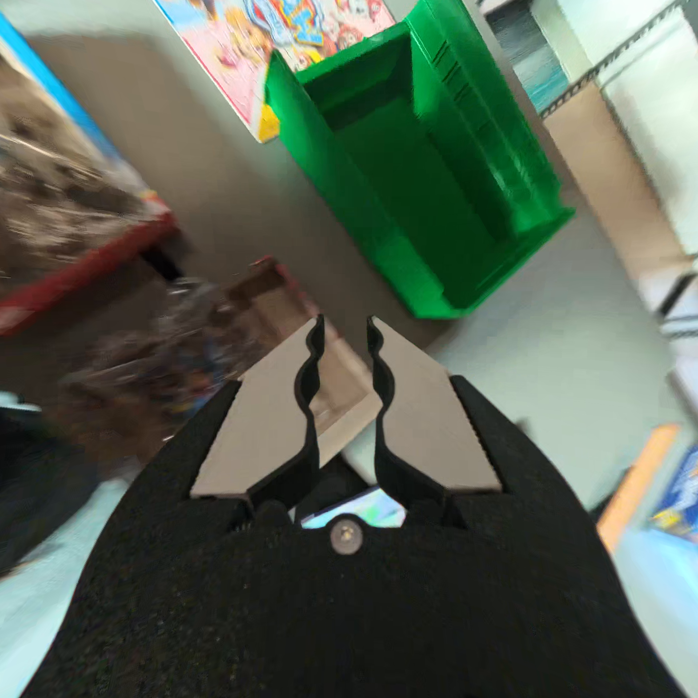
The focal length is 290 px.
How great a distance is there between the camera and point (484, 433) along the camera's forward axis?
7.6cm

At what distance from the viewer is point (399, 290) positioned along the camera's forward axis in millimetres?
352

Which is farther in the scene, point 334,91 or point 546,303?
point 546,303

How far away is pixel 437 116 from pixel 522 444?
0.44 metres

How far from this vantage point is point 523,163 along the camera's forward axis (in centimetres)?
33.8

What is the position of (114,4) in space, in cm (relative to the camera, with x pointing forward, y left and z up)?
(29.0, 23.2, 34.1)

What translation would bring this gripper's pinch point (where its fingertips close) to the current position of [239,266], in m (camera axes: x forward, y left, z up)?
(0.164, 0.118, 0.075)

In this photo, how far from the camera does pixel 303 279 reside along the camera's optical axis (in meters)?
0.34

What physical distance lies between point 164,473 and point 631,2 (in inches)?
93.06

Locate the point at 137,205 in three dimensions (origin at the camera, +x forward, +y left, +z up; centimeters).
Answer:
(27.0, 19.5, 13.2)

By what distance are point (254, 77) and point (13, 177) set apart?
9.92 inches

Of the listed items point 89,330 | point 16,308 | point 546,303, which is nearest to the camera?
point 16,308

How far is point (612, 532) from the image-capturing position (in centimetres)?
52.0

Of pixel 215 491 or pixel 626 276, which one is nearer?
pixel 215 491

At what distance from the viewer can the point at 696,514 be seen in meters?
0.51

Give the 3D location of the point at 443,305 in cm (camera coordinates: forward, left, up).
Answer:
(29.7, -9.6, 4.4)

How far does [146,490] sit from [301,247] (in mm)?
313

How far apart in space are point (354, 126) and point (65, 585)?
0.76m

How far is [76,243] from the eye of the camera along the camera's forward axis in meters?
0.26

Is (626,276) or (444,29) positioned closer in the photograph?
(444,29)

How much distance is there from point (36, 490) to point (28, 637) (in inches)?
12.31

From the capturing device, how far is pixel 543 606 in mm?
44

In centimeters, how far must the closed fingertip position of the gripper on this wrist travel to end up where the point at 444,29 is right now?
38.3

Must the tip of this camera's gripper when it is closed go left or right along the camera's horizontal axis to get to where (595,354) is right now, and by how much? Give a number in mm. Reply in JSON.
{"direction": "right", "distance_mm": 398}

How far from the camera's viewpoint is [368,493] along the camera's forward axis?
0.34 m

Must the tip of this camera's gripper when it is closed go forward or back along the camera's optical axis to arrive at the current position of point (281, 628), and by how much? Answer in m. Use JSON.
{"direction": "back", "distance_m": 0.111}

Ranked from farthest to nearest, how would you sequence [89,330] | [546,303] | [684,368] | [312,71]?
1. [684,368]
2. [546,303]
3. [312,71]
4. [89,330]
